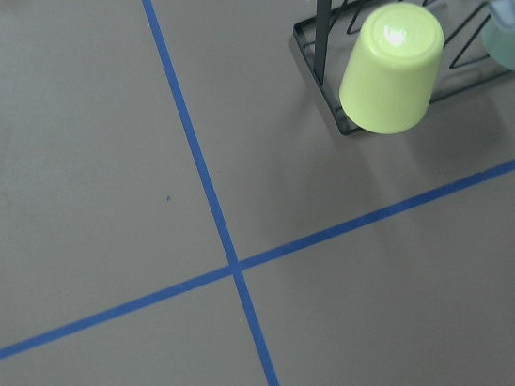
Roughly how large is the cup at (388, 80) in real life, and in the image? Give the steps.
True size ≈ 10.4 cm
Opposite edges: (372, 131), (414, 5)
Apparent size = √((414 − 372)² + (131 − 5)²) = 133 px
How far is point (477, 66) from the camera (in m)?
0.46
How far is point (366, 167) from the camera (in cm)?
45.3
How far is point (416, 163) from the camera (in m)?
0.45
